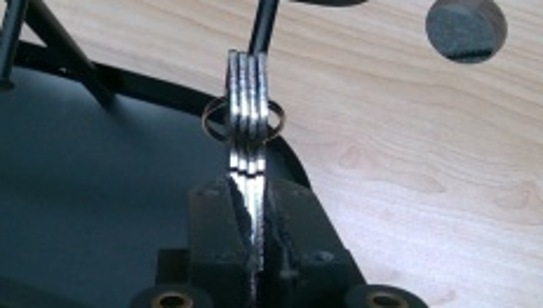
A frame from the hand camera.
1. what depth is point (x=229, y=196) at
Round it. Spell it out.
Ten centimetres.
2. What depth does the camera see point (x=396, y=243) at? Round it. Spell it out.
Thirty-one centimetres.
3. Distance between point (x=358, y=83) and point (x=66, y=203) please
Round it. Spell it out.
Twenty centimetres.
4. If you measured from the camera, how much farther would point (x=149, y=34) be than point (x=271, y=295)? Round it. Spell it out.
Twenty-four centimetres.
